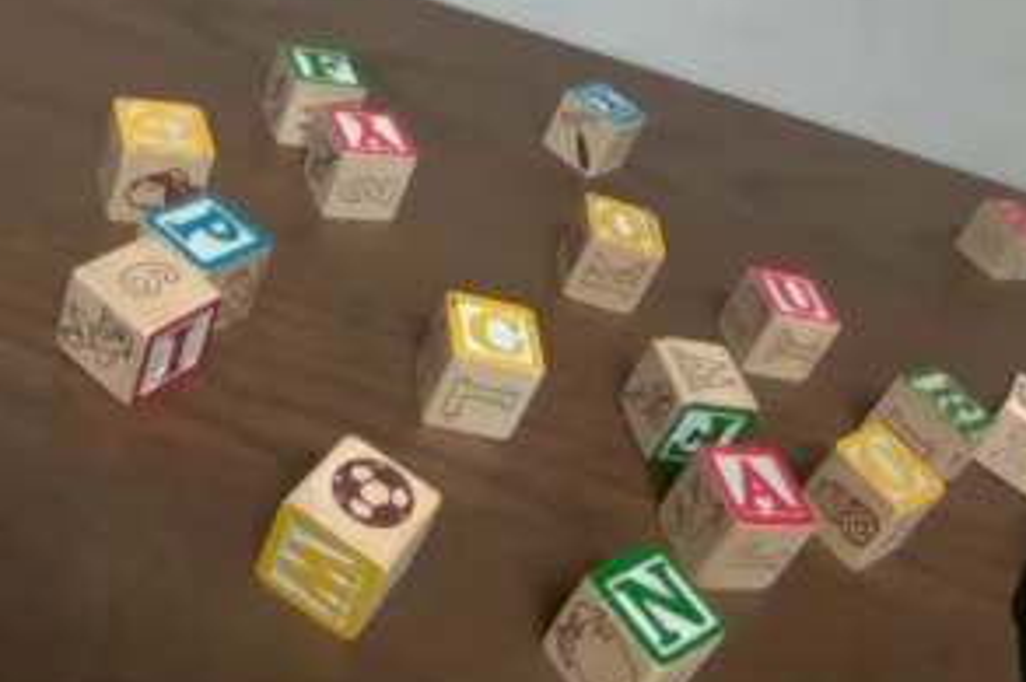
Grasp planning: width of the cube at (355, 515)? Roughly 3.3 centimetres.
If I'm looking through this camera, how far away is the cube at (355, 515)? Roughly 27.1 centimetres.
